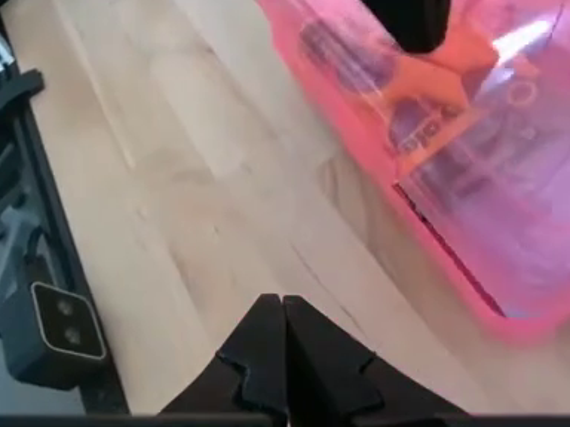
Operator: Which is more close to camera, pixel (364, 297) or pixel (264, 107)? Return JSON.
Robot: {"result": "pixel (364, 297)"}
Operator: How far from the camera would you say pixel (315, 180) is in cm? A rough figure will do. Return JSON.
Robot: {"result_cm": 27}
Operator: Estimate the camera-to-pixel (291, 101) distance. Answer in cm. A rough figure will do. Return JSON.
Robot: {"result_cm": 30}
